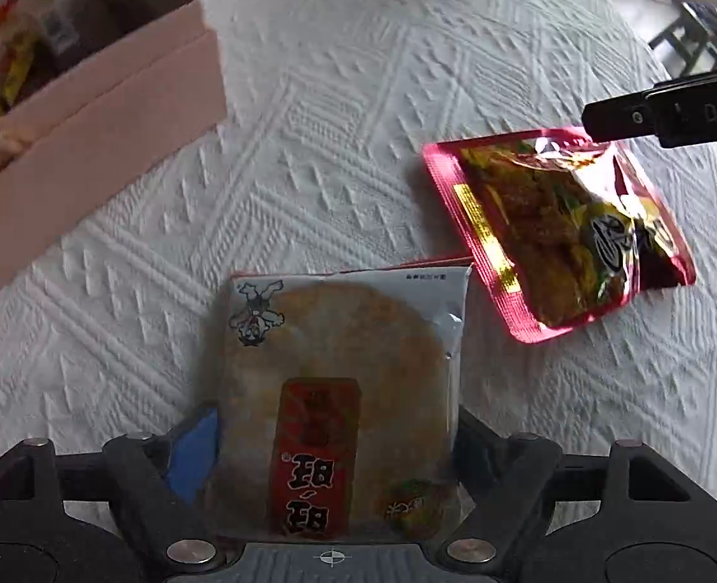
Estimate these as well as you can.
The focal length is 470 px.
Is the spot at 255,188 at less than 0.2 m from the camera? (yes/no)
Yes
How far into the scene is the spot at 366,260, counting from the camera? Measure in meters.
0.166 m
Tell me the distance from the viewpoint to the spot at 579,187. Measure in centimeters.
16.5 cm
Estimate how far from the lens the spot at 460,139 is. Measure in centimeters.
19.2 cm
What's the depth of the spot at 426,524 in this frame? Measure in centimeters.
11.4 cm
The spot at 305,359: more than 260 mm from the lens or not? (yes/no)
No
